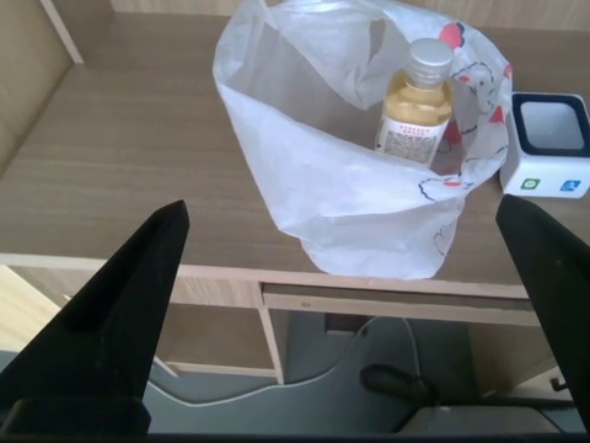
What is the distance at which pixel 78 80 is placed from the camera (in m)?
0.601

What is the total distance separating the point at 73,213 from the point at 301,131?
310 millimetres

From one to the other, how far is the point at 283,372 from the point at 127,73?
0.693 metres

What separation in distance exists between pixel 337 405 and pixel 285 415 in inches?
5.06

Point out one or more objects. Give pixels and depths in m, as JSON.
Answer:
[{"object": "bag", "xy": [328, 185], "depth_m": 0.324}]

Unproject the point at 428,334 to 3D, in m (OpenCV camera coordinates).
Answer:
(0.362, 0.306, 1.088)

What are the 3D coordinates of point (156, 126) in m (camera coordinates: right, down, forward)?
(-0.183, -0.125, 0.545)

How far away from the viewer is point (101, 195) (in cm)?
48.0

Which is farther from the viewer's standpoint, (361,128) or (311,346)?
(311,346)

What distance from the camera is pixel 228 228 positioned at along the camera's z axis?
0.452m

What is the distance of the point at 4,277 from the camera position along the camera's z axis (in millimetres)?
601

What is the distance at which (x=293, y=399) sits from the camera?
999 millimetres

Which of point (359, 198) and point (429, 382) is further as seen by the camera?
point (429, 382)

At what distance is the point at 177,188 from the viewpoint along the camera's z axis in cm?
48.4

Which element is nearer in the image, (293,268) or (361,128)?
(293,268)

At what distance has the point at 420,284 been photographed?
422mm

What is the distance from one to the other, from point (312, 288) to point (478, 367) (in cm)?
72.7

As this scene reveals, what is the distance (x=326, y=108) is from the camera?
1.639 feet
